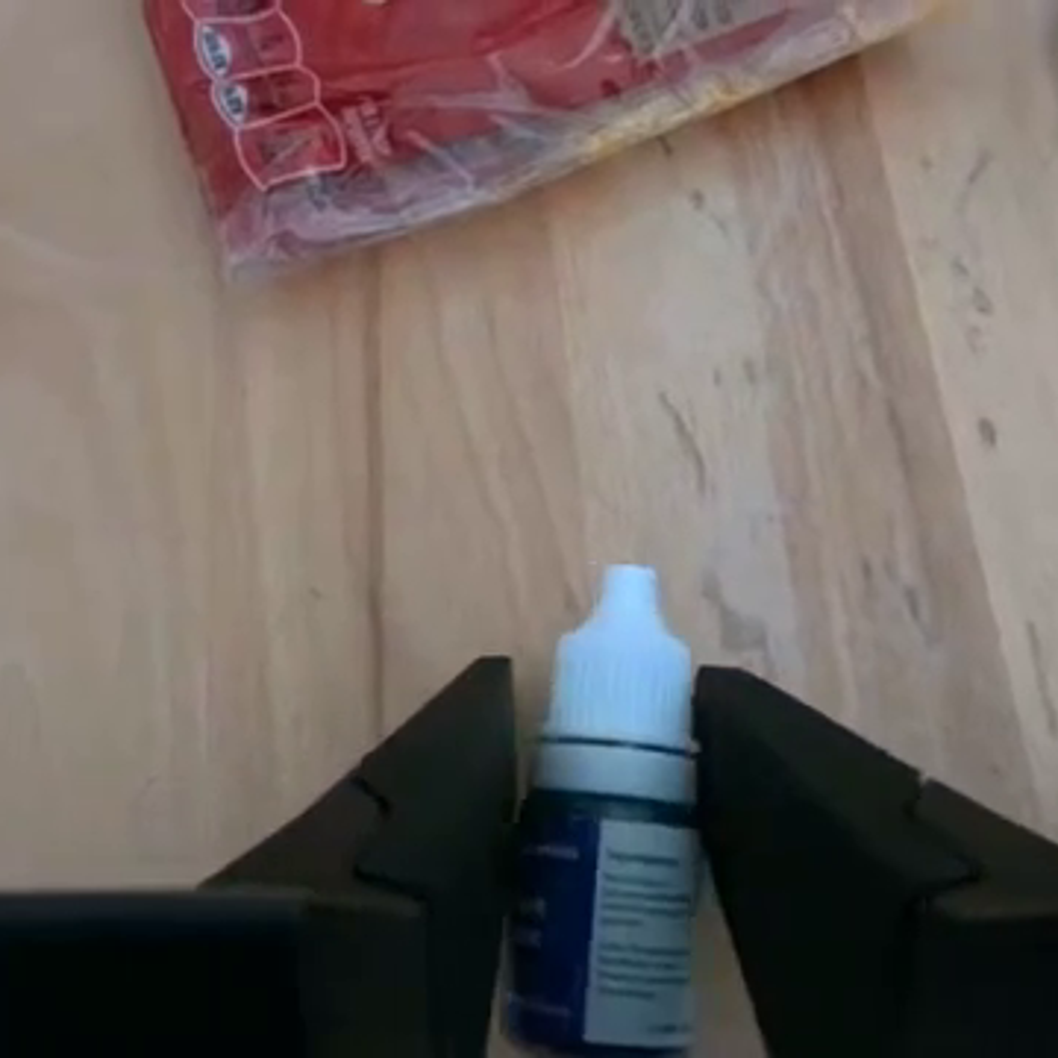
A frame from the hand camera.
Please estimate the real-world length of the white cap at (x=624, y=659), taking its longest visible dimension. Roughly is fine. It's 2 cm long.
